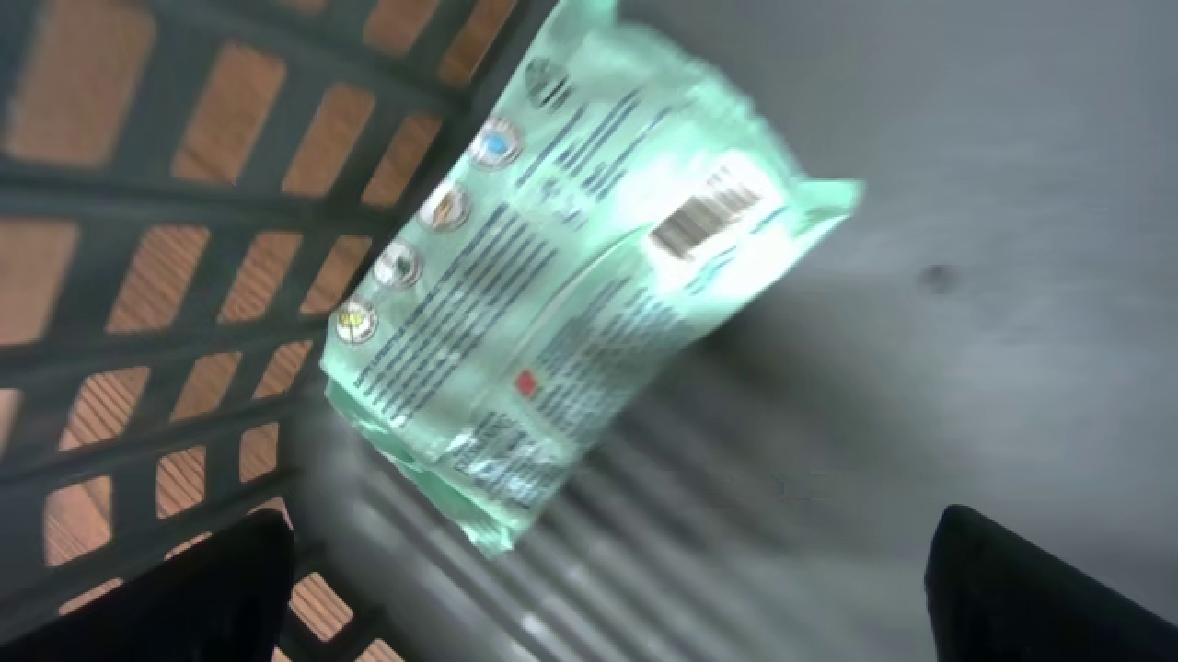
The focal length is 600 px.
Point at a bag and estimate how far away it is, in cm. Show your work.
Position in the image: (628, 208)
Opposite edges: (373, 445), (728, 84)
Apparent size = sqrt((728 - 373)^2 + (445 - 84)^2) = 506 px
True size ≈ 12.6 cm
Depth = focal length * true size / apparent size = 600 * 12.6 / 506 = 14.9 cm
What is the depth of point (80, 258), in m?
0.10
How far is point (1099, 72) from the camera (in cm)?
12.3
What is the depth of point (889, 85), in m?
0.13
